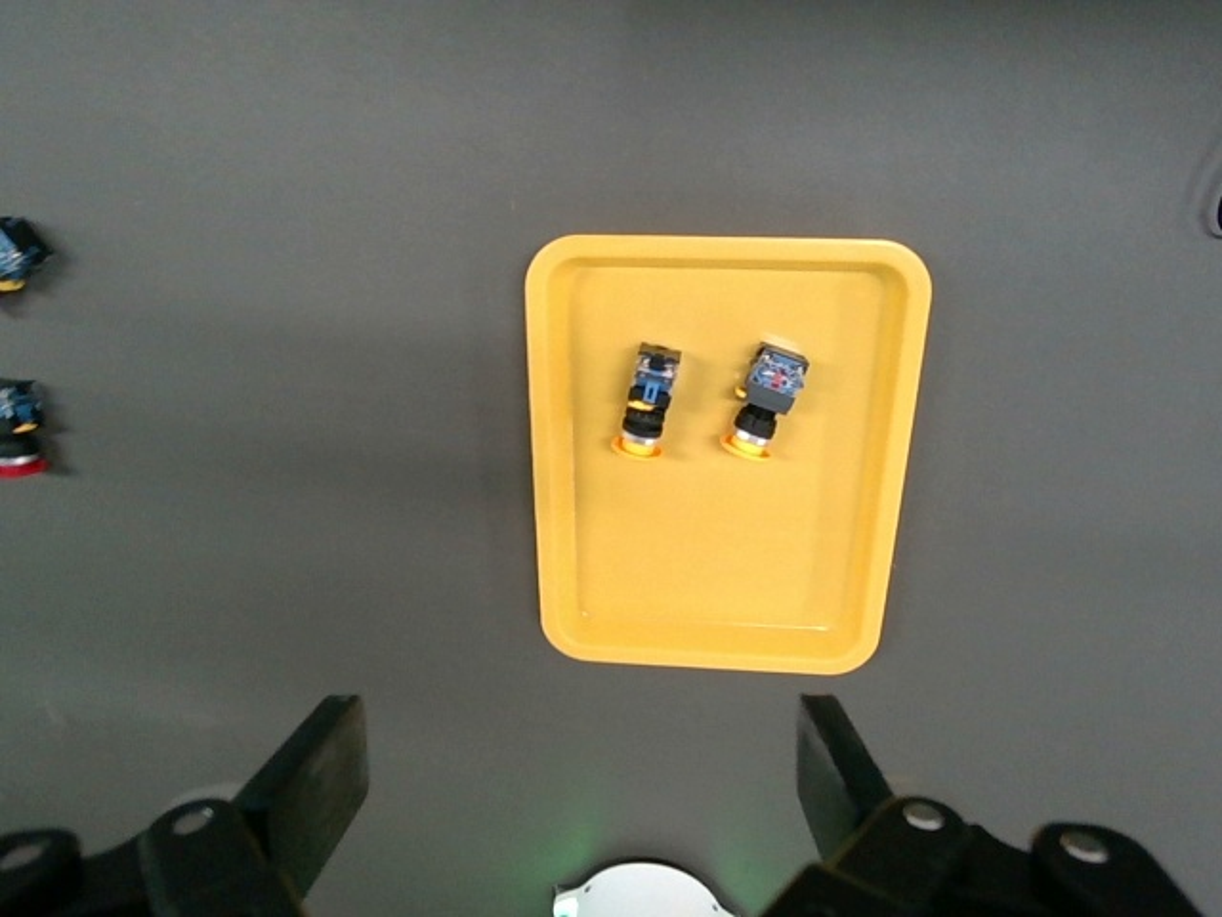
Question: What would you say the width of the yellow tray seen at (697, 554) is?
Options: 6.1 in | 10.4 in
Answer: 10.4 in

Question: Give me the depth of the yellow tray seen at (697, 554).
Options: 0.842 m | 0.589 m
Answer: 0.589 m

